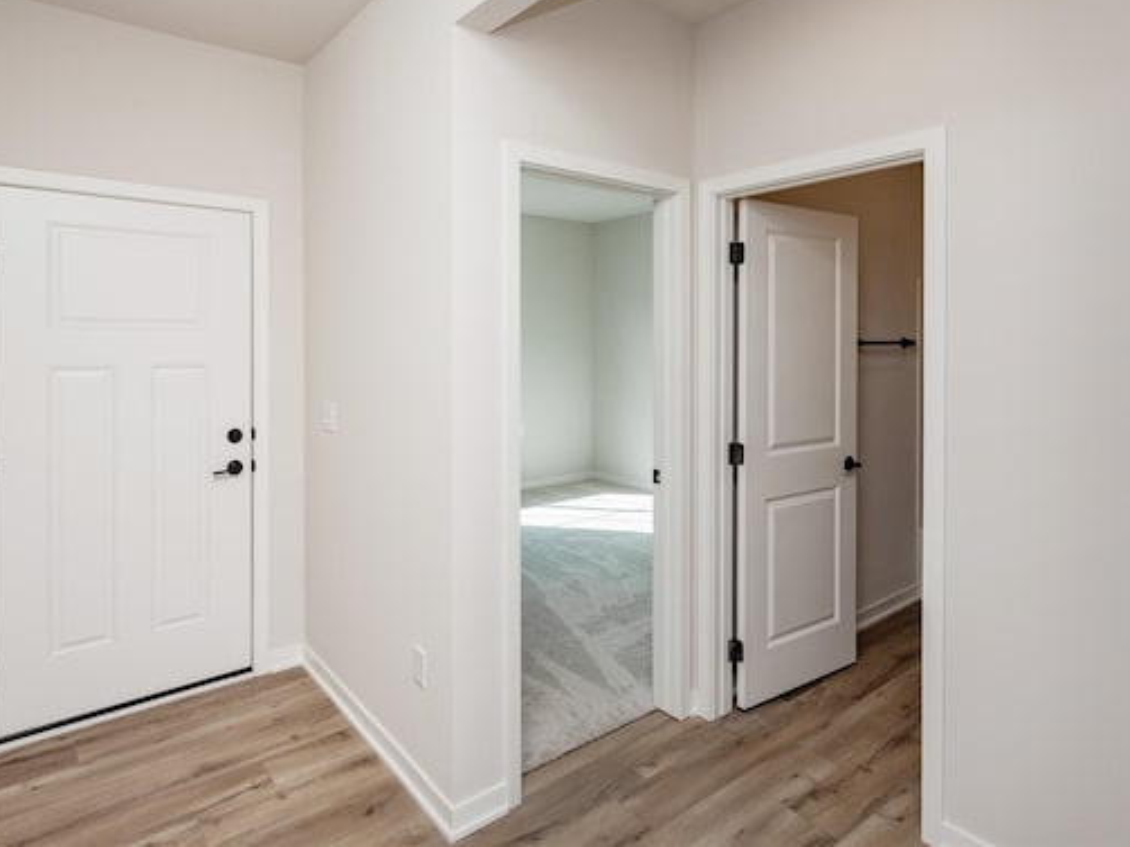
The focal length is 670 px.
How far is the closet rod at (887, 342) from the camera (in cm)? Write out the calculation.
Endpoints: (857, 342), (916, 342)
Actual size ~ 32.1 cm
Size in pixels = 916 - 857 = 59 px
Depth = focal length * actual size / size in pixels = 670 * 32.1 / 59 = 364.5 cm
